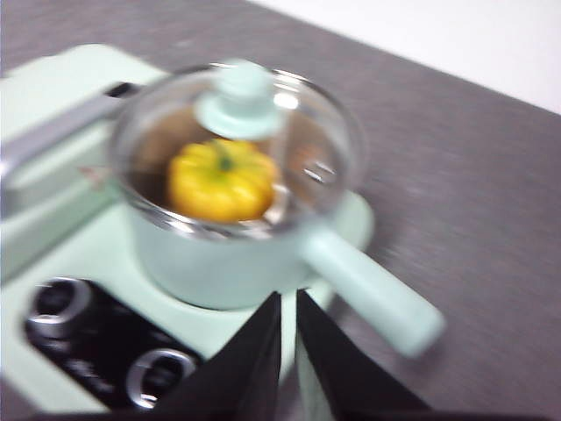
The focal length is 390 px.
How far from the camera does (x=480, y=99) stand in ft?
1.918

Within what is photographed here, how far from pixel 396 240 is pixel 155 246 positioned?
0.247 meters

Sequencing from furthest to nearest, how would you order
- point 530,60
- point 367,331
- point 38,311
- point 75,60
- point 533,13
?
point 530,60, point 533,13, point 75,60, point 367,331, point 38,311

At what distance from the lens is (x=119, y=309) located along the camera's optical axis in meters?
0.259

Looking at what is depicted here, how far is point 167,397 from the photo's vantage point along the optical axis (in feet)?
0.231

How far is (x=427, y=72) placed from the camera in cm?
62.3

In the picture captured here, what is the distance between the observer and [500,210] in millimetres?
438

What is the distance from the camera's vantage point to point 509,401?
301 millimetres

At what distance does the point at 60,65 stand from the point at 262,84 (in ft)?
0.891

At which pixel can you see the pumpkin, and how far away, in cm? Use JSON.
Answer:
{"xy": [221, 181], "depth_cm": 27.8}

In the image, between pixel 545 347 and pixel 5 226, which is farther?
pixel 545 347

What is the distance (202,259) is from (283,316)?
0.079 metres

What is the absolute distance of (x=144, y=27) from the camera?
2.075 feet

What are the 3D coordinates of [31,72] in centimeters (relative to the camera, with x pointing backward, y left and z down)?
(-37.4, 24.2, -12.9)

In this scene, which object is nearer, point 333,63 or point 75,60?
point 75,60

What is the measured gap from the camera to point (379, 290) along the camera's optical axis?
214mm

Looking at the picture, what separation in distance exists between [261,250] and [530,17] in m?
0.537

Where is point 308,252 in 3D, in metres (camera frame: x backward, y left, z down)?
(-0.237, -0.012, 0.026)
